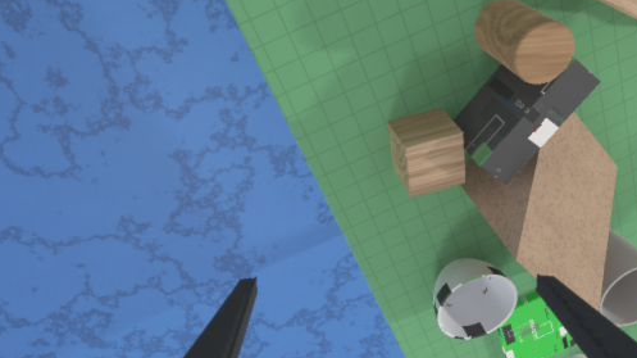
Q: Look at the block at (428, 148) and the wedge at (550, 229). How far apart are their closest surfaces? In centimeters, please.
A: about 2.8 centimetres
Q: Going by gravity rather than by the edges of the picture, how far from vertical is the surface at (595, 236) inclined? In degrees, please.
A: about 44°
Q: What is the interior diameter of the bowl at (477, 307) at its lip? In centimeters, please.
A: about 9.0 centimetres
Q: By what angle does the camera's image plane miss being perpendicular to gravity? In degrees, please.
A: about 34°
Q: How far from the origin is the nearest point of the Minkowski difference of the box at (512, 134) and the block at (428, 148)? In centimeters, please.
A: about 0.4 centimetres
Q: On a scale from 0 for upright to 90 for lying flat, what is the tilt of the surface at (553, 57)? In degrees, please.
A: about 90°
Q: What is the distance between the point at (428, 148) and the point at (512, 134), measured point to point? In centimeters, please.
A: about 7.5 centimetres
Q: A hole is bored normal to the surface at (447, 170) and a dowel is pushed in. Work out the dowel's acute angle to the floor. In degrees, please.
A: about 90°
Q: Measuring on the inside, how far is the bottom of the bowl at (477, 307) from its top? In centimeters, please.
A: about 5.0 centimetres
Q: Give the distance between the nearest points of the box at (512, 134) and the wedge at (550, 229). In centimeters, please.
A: about 1.2 centimetres
